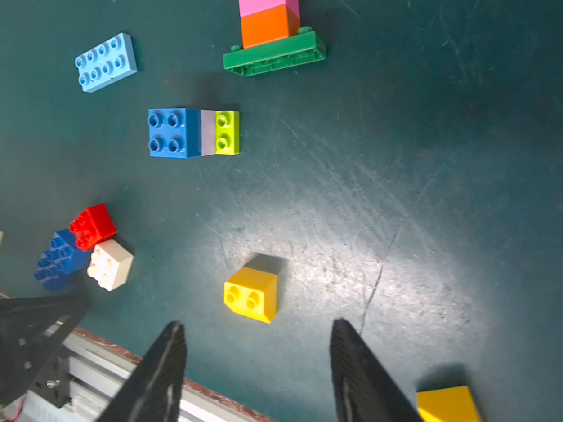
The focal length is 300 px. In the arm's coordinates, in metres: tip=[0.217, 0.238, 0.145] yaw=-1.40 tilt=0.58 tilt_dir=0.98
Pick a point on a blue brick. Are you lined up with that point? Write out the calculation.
Blue brick: pixel (106, 64)
Spot straight below the gripper: (332, 232)
Error right in the picture ≈ -0.201 m
Error up in the picture ≈ 0.125 m
Picture right, in the arm's axes = (cos(yaw), sin(yaw)) = (cos(-1.40), sin(-1.40)) = (0.170, -0.985)
Picture up, in the arm's axes = (-sin(yaw), cos(yaw)) = (0.985, 0.170)
Move = error right * picture right + error up * picture up = -0.201 * (0.170, -0.985) + 0.125 * (0.985, 0.170) = (0.089, 0.219) m
Target = tip + move = (0.217, 0.238) + (0.089, 0.219) = (0.306, 0.457) m
Distance to move = sqrt(0.089^2 + 0.219^2) = 0.236 m
Lined up (within 0.02 m)? 0.236 >= 0.02, so no
